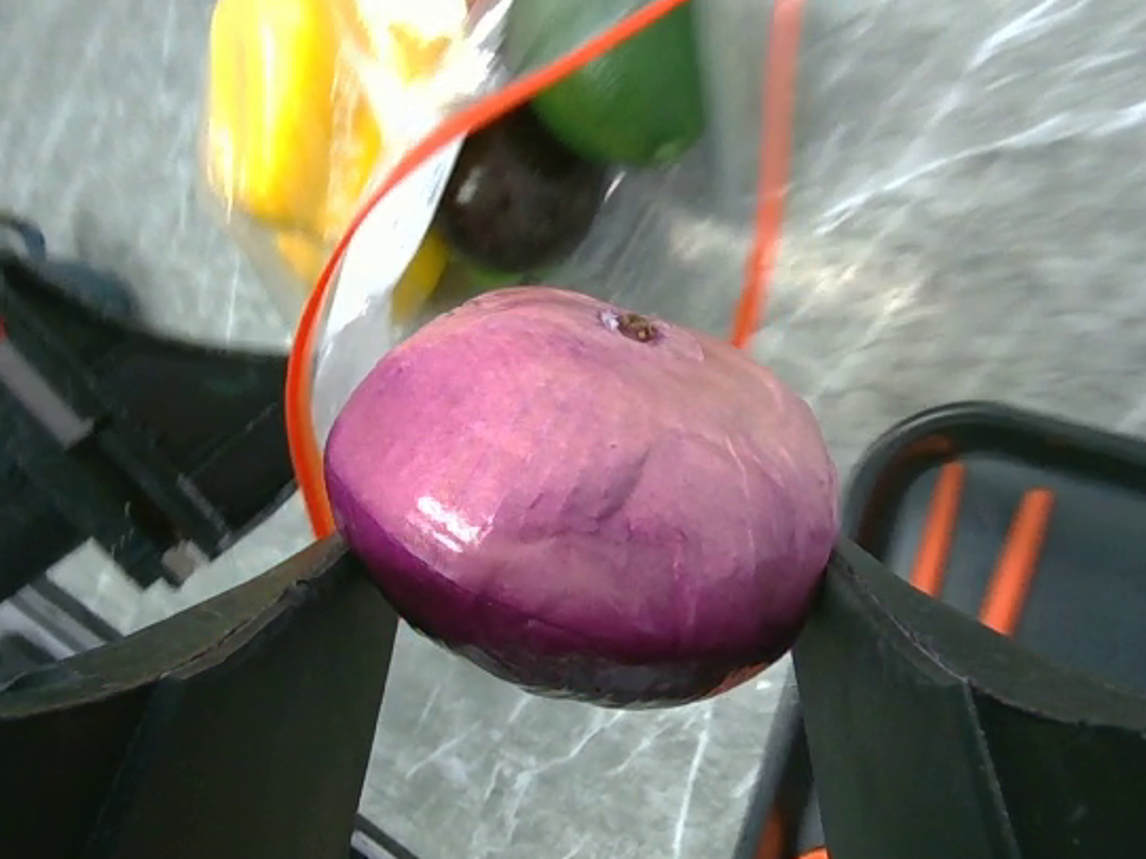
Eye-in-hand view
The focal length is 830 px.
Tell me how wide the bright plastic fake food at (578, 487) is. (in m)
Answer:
0.071
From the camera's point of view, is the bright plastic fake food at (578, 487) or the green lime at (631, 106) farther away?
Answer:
green lime
